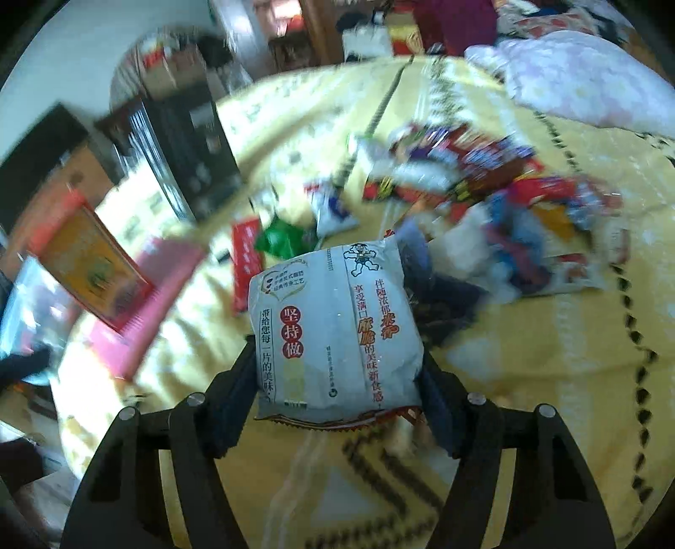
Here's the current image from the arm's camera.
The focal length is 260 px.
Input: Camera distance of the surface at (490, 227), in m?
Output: Roughly 0.157 m from the viewpoint.
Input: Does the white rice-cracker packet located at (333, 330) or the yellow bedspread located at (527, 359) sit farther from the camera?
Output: It would be the yellow bedspread.
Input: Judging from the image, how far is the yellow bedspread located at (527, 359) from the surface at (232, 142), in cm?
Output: They're about 59.2 cm apart.
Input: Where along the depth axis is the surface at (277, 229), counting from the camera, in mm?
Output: It's 220 mm away.
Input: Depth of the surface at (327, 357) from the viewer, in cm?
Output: Around 9.1 cm.
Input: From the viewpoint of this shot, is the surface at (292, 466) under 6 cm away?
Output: no
